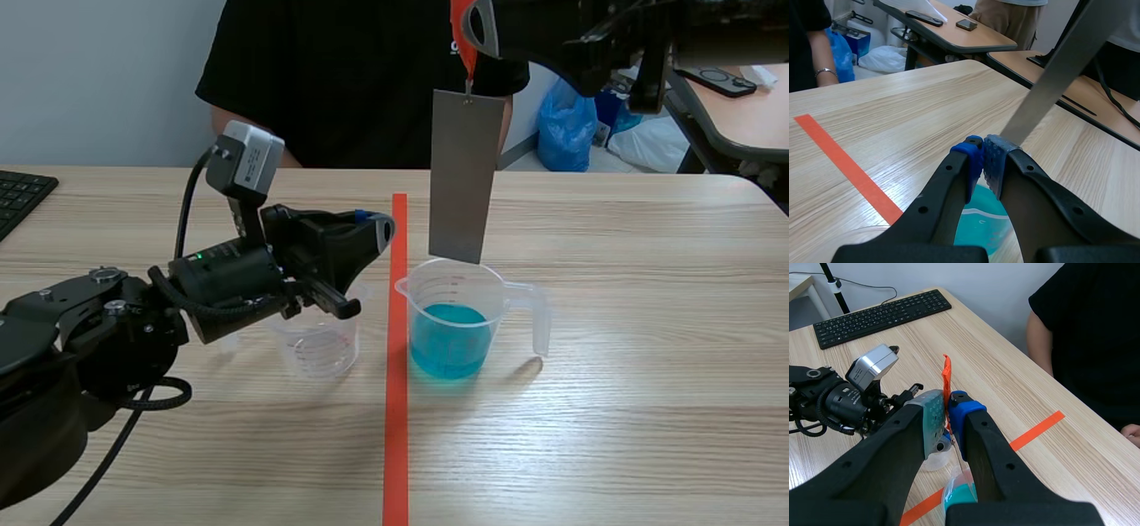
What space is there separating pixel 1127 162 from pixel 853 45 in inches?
78.97

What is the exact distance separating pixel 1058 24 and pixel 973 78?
5.741ft

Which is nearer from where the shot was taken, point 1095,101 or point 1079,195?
point 1079,195

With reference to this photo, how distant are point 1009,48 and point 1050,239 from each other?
3.411 feet

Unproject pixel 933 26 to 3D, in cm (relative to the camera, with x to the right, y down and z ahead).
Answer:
(-13.5, -45.0, 87.9)

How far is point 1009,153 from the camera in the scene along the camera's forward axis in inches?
3.83

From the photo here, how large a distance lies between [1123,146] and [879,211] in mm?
581

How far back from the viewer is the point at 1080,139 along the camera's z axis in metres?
0.497

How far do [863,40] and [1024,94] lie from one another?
5.747 ft

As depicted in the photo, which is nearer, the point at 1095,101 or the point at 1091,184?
the point at 1091,184

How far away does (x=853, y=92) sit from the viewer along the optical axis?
0.395m

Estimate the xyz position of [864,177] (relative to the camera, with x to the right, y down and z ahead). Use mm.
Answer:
(-127, 52, 267)

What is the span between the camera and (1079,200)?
70 millimetres

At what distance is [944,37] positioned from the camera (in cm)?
81.3

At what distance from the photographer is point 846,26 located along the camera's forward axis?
1.816 m

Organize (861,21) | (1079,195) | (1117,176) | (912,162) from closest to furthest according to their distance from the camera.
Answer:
(912,162) < (1079,195) < (1117,176) < (861,21)

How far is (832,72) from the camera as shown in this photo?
23.38 inches

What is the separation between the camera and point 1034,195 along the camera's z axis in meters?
0.078

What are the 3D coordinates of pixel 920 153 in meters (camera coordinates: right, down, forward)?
(-0.069, 0.026, 0.326)

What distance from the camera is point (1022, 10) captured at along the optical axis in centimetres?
117.2

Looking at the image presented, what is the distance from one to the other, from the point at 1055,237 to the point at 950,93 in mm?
448

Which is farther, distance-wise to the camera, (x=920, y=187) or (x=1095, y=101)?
(x=1095, y=101)

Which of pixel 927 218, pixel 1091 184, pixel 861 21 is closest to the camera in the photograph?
pixel 927 218
